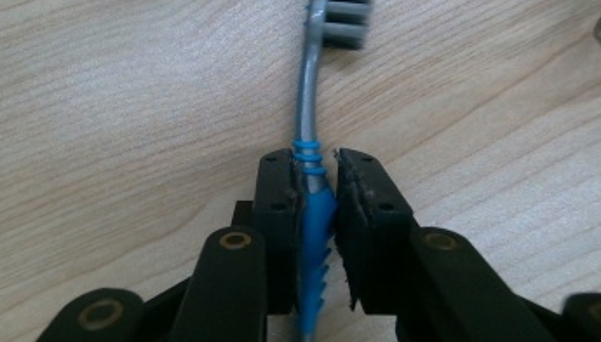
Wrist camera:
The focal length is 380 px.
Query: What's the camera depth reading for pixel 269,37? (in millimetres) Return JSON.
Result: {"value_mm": 111}
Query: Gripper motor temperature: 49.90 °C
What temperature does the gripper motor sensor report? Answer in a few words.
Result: 49.90 °C
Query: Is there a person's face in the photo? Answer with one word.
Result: No
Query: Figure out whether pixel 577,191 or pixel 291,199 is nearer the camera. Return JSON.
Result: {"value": "pixel 291,199"}
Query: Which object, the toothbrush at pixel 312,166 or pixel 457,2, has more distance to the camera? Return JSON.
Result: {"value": "pixel 457,2"}
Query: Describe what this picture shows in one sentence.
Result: A blue and grey toothbrush lies between the black jaws of a gripper, above a pale wood-grain surface.
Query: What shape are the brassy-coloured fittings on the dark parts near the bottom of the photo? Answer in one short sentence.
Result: They are round, like rings.
